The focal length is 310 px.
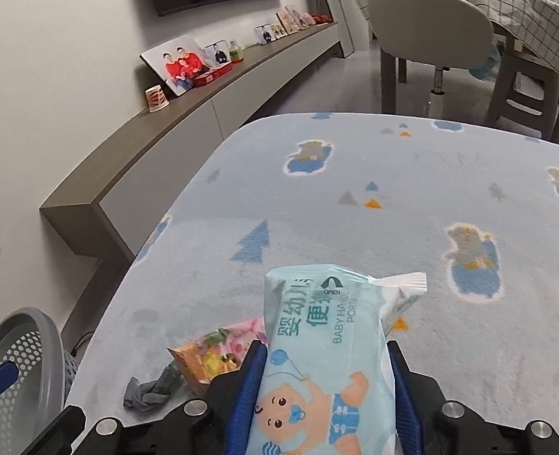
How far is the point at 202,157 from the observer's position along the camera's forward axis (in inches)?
37.90

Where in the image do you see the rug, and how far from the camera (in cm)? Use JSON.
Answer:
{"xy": [546, 339], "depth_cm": 15.8}

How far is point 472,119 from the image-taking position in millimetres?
1463

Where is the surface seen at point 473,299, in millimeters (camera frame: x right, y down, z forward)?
(153, 53, 202)

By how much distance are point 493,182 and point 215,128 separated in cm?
90.0

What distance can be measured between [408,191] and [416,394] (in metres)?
0.27

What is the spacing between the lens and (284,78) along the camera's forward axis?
1.49 m

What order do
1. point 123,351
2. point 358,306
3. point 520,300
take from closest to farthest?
point 358,306 < point 520,300 < point 123,351

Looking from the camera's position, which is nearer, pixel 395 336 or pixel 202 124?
pixel 395 336

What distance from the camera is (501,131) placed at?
0.39 m

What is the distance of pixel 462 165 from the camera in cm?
32.8

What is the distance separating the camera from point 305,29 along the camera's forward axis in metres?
1.98

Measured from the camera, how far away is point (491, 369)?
15.8cm

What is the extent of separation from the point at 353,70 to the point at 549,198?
241.6 cm

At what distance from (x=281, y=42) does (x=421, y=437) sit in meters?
1.90

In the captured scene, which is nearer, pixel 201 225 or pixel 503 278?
pixel 503 278

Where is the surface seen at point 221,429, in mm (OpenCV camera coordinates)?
(-17, 51, 66)

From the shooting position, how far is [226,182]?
0.39 metres
